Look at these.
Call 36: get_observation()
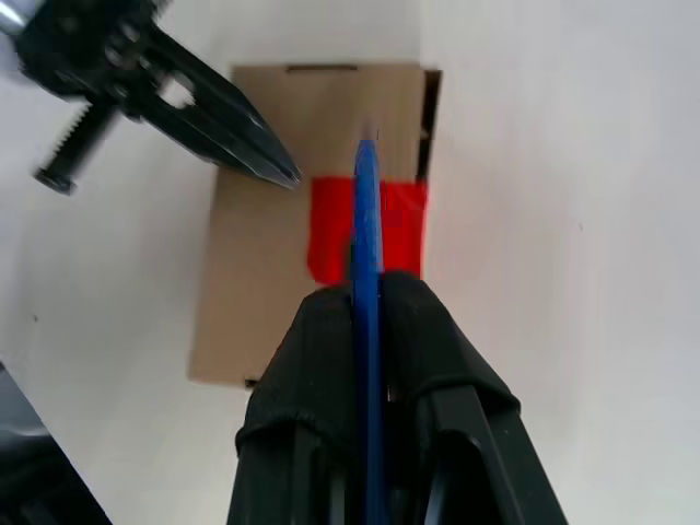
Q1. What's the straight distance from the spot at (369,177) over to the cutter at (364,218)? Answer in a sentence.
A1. The distance separating the spot at (369,177) and the cutter at (364,218) is roughly 16 mm.

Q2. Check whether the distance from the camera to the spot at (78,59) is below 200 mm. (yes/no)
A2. yes

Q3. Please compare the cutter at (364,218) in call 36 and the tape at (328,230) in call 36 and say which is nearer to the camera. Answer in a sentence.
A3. Between the cutter at (364,218) in call 36 and the tape at (328,230) in call 36, the lens is nearest to the cutter.

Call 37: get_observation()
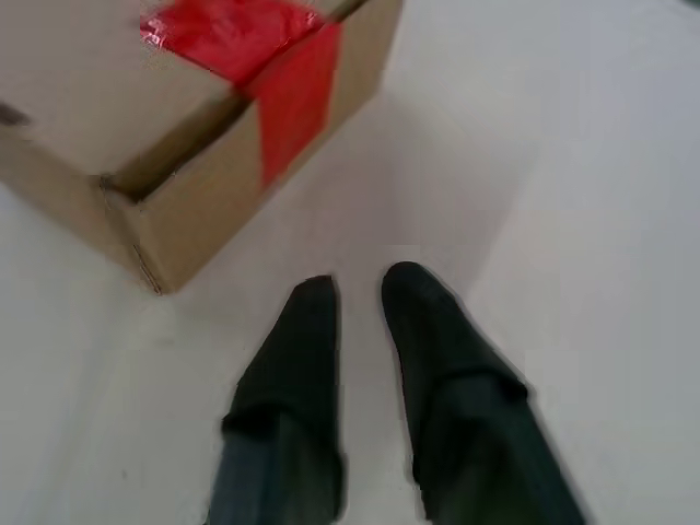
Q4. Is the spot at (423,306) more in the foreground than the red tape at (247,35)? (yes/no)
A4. yes

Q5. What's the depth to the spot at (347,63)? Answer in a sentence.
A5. Relative to the camera, the spot at (347,63) sits at a depth of 160 mm.

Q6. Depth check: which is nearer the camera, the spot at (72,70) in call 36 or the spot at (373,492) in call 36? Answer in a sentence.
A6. Comparing the spot at (72,70) in call 36 with the spot at (373,492) in call 36, the nearer to the camera is the spot at (373,492) in call 36.

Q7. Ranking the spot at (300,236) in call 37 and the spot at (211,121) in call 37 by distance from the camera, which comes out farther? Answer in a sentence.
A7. In terms of distance to the camera, between the spot at (300,236) in call 37 and the spot at (211,121) in call 37 the larger belongs to the spot at (300,236) in call 37.

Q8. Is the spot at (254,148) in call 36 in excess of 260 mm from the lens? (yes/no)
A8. no

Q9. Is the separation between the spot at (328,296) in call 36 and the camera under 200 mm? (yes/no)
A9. yes

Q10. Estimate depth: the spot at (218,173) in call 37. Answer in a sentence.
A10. By my estimate, the spot at (218,173) in call 37 is 123 mm from the camera.

